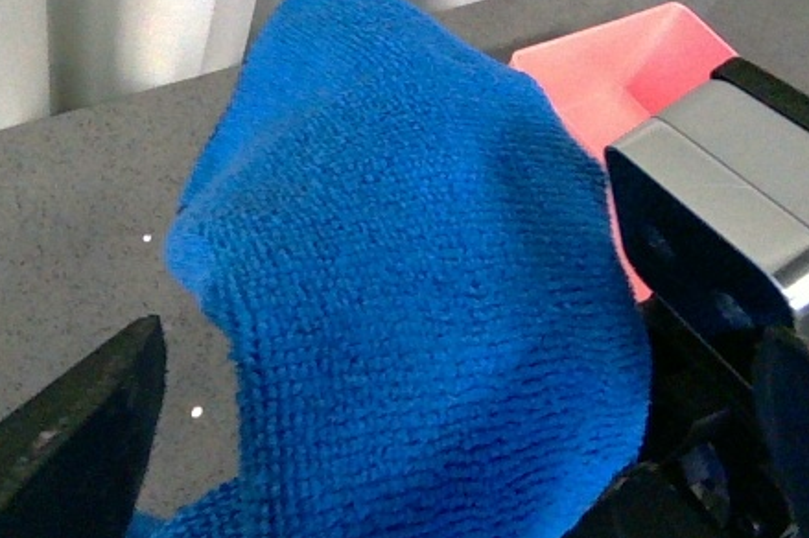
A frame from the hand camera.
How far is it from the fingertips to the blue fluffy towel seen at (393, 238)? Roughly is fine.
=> About 0.02 m.
